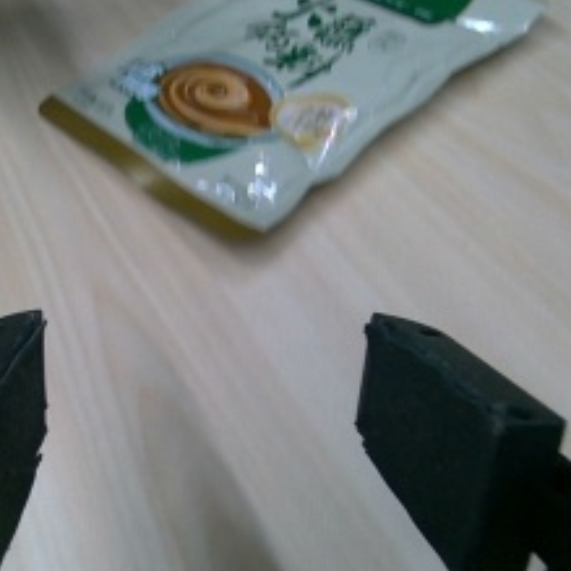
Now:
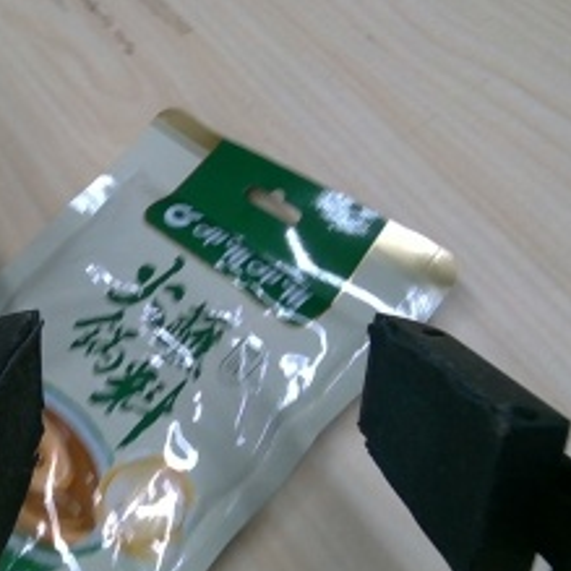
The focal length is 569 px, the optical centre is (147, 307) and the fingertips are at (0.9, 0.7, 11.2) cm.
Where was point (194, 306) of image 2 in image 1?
[345, 16]
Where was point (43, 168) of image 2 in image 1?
out of view
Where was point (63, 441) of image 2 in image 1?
[244, 82]
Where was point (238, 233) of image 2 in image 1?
out of view
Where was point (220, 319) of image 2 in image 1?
[367, 22]
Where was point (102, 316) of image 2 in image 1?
[270, 23]
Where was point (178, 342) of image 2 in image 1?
[333, 35]
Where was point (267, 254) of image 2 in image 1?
out of view
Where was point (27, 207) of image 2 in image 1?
out of view
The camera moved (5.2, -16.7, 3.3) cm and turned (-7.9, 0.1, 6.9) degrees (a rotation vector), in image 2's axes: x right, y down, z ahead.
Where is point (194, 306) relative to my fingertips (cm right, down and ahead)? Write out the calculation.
In image 1: (345, 16)
Lens distortion: small
With the camera's turn undone = (345, 16) rotated by (7.9, -0.1, -6.9) degrees = (317, -115)
Parallax in y = -115 - 306 = -421 px
Pixels from centre = -115 - 307 = -422 px
Depth = (focal length * move down - pixels from centre * move ahead) / parallax = (569 * (-16.7) - (-422) * 3.3) / (-421) = (-9502.3 - (-1392.6)) / (-421) = -8109.7 / (-421) = 19.3 cm
Right of the camera = (x - centre x) * depth / focal length = (194 - 147) * 19.3 / 569 = 1.6 cm
Down from the camera = (y - centre y) * depth / focal length = (306 - 307) * 19.3 / 569 = 0.0 cm
From the fingertips = (right, down, depth) - fingertips = (1.6, 0.0, 19.3) - (0.9, 0.7, 11.2) = (0.7, -0.7, 8.1) cm
Would closing now pinch that exact spot? no
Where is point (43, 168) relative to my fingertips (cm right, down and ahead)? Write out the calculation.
In image 1: out of view, so can't triangulate
Depth by eye: about 24.1 cm
Right of the camera = (x - centre x) * depth / focal length = (43 - 147) * 24.1 / 569 = -4.4 cm
Down from the camera = (y - centre y) * depth / focal length = (168 - 307) * 24.1 / 569 = -5.9 cm
From the fingertips = (right, down, depth) - fingertips = (-4.4, -5.9, 24.1) - (0.9, 0.7, 11.2) = (-5.3, -6.6, 12.9) cm
Would closing now pinch that exact spot? no
